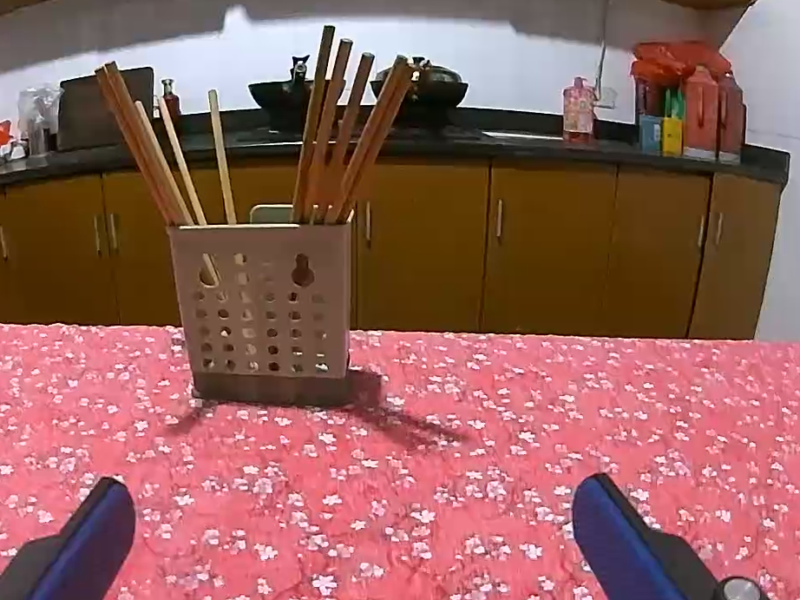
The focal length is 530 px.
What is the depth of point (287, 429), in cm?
39.0
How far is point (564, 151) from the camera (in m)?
1.424
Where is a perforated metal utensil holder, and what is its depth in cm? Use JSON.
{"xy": [263, 327], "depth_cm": 39.8}
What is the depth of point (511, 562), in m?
0.266
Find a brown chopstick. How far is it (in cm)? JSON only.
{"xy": [306, 147], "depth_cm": 32.1}
